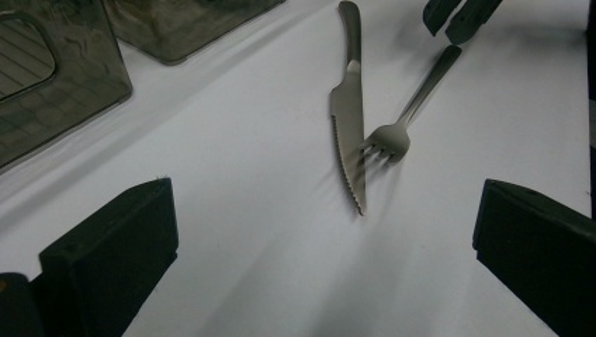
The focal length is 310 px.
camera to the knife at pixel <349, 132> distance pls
18.7 cm.

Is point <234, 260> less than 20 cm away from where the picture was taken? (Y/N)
Y.

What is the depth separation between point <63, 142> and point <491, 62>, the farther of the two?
9.9 cm.

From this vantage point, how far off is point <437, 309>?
13.4 cm.

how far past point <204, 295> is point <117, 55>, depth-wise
4.3 cm.

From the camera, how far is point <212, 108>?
19.2 cm.

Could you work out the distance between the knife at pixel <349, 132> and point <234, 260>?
10.0 cm.

